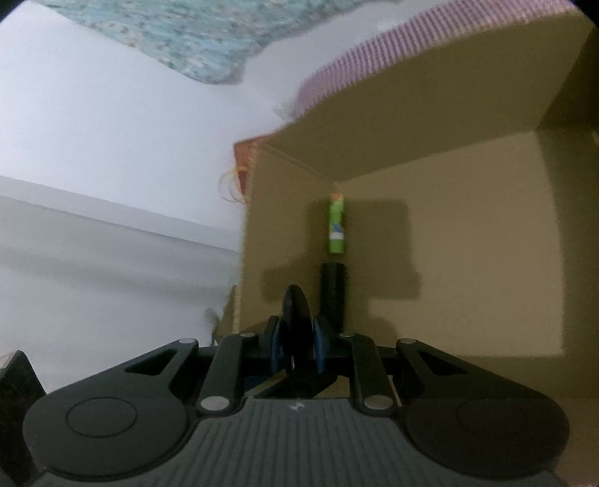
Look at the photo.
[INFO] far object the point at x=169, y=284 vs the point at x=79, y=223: The point at x=169, y=284.
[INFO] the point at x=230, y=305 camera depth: 1183 mm.
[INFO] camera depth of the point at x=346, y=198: 282 mm.
